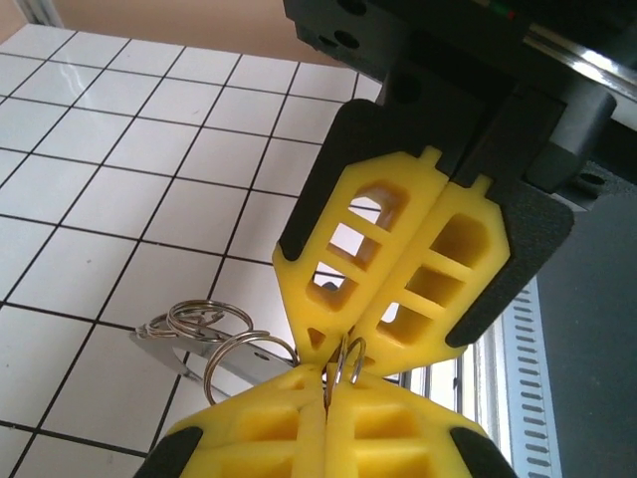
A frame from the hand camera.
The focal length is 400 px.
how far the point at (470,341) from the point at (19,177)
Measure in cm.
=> 57.8 cm
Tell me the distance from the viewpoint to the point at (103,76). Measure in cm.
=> 61.5 cm
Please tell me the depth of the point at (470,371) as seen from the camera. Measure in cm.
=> 36.8 cm
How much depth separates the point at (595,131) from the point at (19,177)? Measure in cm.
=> 41.3 cm
